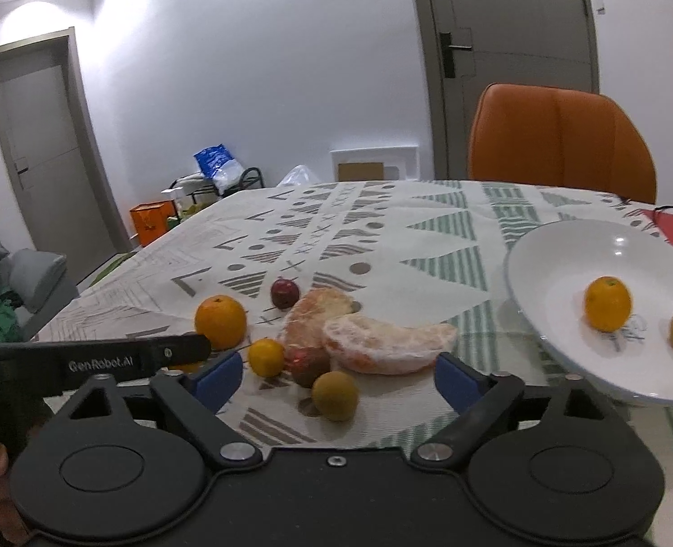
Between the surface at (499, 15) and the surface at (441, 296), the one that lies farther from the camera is the surface at (499, 15).
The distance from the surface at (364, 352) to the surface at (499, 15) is 1698 mm.
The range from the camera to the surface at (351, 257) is 313 mm.
